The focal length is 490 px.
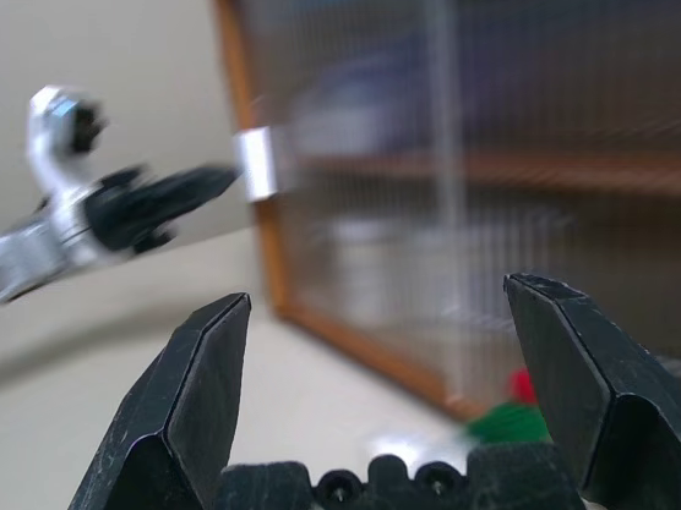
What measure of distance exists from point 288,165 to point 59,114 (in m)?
0.183

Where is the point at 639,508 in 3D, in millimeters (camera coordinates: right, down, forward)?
(40, 34, 66)

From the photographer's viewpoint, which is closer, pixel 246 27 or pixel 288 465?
pixel 288 465

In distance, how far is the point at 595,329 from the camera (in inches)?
3.08

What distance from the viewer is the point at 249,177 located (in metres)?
0.400

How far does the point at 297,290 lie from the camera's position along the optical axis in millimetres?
407

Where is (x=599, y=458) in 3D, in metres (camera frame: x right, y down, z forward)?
(0.037, 0.029, 0.069)

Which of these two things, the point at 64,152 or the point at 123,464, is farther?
the point at 64,152

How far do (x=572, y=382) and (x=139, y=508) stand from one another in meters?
0.066

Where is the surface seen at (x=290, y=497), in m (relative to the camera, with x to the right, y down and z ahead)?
(-0.006, 0.030, 0.058)

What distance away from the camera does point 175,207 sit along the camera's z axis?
0.384 m

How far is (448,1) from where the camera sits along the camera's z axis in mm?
230

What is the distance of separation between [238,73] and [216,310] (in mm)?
346

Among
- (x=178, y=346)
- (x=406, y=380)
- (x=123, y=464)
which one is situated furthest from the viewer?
(x=406, y=380)

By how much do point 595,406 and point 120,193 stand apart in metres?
0.374

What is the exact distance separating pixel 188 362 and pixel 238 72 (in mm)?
367

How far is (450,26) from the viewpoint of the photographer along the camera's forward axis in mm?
233

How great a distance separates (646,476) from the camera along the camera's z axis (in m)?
0.065

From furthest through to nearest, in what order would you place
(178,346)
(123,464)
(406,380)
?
(406,380) → (178,346) → (123,464)

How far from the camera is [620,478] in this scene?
0.227 feet

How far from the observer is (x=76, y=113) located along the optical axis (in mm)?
371

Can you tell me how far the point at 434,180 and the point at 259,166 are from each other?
0.182 metres
